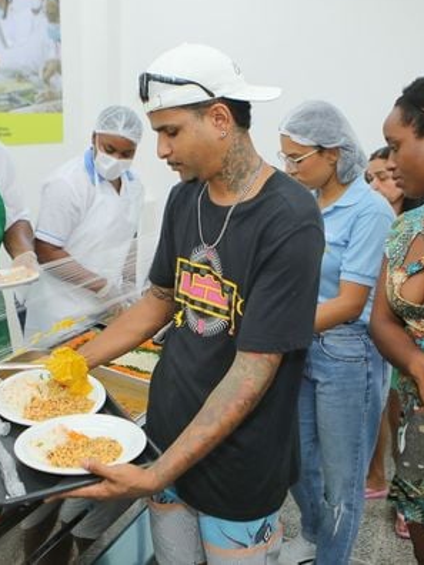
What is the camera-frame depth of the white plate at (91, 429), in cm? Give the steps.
Edges: (14, 453), (146, 436)
Physical size across the view: about 30.4 cm
Size in pixels = sqrt((146 - 14)^2 + (453 - 436)^2) = 133 px
Focal length: about 560 px
Depth = focal length * physical size / size in pixels = 560 * 30.4 / 133 = 128.0 cm
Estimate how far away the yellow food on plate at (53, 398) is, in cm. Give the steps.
Edges: (23, 414), (92, 401)
Physical size across the view: about 18.0 cm
Size in pixels = sqrt((92 - 23)^2 + (414 - 401)^2) = 70 px
Depth = focal length * physical size / size in pixels = 560 * 18.0 / 70 = 144.0 cm
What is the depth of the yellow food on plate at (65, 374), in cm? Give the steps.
Edges: (70, 347), (70, 393)
Physical size across the view: about 11.9 cm
Size in pixels = 393 - 347 = 46 px
Depth = focal length * physical size / size in pixels = 560 * 11.9 / 46 = 144.9 cm
